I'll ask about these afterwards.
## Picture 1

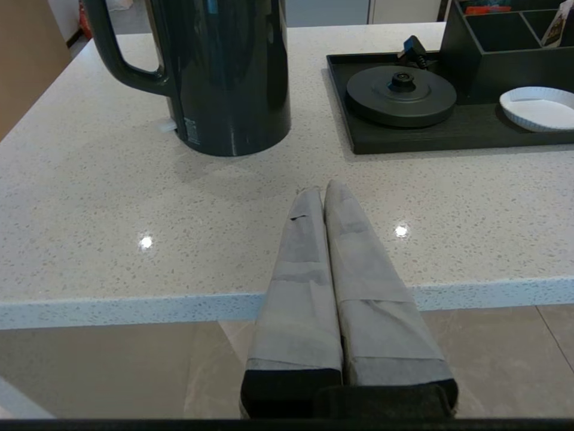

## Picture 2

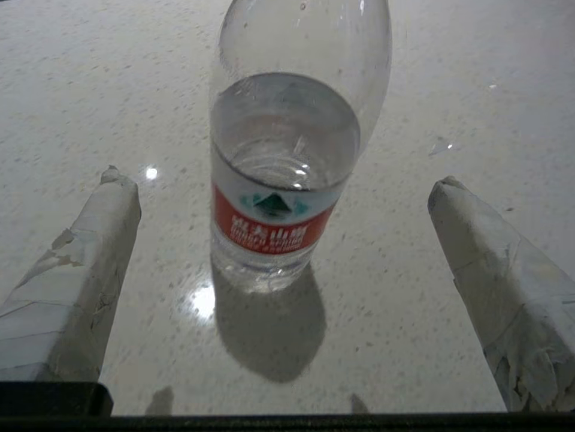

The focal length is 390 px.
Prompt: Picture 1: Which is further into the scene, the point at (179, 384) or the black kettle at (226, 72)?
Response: the point at (179, 384)

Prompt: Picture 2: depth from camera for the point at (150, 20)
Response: ~0.325 m

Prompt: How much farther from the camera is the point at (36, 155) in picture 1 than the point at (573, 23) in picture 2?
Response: 0.062 m

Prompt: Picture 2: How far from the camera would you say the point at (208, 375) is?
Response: ~0.192 m

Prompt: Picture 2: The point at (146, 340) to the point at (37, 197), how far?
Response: ~0.114 m

